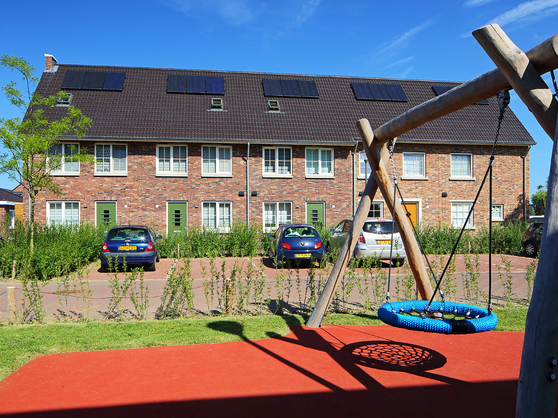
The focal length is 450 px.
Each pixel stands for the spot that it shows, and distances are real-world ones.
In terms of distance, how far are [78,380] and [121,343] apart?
1.41m

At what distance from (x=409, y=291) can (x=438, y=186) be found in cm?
1739

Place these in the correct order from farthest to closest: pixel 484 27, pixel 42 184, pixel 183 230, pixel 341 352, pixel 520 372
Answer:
pixel 183 230 → pixel 42 184 → pixel 341 352 → pixel 484 27 → pixel 520 372

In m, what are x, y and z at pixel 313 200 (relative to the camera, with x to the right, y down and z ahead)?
(1.77, -0.46, 23.06)

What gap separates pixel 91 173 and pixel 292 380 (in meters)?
19.3

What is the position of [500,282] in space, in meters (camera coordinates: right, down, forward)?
(5.82, 1.93, 11.92)

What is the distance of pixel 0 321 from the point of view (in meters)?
7.56

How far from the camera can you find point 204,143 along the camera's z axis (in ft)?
72.7

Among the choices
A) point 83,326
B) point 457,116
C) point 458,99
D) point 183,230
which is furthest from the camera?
point 457,116

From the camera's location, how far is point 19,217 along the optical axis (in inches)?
911

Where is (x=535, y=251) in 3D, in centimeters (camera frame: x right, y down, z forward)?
(1051, 172, 1864)

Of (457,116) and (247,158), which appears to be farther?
(457,116)

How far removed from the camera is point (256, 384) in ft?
15.2

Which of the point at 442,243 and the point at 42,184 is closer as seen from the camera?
the point at 42,184

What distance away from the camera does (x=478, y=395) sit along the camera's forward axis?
4.33m

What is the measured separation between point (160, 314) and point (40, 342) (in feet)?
6.77

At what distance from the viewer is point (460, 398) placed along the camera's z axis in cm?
425

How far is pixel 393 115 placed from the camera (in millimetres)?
25408

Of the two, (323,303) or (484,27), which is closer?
(484,27)

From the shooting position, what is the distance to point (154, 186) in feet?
71.2

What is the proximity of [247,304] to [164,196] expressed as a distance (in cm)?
1443

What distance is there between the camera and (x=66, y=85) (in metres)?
24.0

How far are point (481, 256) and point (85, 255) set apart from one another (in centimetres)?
1576
